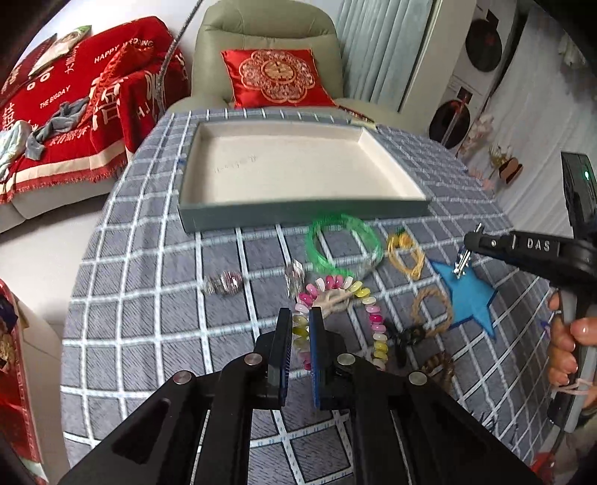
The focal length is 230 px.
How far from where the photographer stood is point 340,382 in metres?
0.072

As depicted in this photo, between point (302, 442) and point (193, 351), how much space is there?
10.0cm

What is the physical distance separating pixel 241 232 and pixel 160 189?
130mm

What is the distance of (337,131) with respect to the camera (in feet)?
1.193

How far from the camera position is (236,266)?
191mm

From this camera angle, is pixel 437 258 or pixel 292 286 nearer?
pixel 292 286

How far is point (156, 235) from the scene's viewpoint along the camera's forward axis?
19.6 cm

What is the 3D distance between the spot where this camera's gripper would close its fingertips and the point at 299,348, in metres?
0.025

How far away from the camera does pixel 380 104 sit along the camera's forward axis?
936mm

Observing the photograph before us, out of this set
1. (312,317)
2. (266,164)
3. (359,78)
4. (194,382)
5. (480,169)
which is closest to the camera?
(194,382)

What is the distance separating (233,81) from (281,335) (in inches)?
38.13

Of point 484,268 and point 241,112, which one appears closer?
point 484,268

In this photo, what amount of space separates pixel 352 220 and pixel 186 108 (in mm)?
627

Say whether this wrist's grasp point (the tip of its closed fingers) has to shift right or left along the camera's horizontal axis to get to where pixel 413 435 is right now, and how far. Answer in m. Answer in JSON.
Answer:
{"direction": "right", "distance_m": 0.034}

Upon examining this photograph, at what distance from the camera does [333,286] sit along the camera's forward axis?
6.47 inches

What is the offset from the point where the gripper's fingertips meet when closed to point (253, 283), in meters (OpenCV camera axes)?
(-0.038, -0.012, 0.054)

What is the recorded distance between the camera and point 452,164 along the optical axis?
472 millimetres

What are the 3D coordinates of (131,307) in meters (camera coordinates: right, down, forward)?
(-0.142, 0.044, 0.151)

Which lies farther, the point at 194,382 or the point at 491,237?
the point at 491,237

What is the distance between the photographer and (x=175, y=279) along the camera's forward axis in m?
0.173

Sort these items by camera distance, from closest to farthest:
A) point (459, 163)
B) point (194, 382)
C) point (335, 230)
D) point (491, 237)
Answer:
point (194, 382)
point (491, 237)
point (335, 230)
point (459, 163)

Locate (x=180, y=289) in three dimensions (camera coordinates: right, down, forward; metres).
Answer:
(-0.100, 0.028, 0.170)

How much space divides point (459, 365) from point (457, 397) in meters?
0.033

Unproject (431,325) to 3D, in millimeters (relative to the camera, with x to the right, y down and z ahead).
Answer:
(124, 67, 188)

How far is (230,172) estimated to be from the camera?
0.263m

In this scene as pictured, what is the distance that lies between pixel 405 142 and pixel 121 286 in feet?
1.957

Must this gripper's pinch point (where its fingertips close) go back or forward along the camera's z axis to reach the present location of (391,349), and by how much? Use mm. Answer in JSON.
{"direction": "forward", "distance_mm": 37}
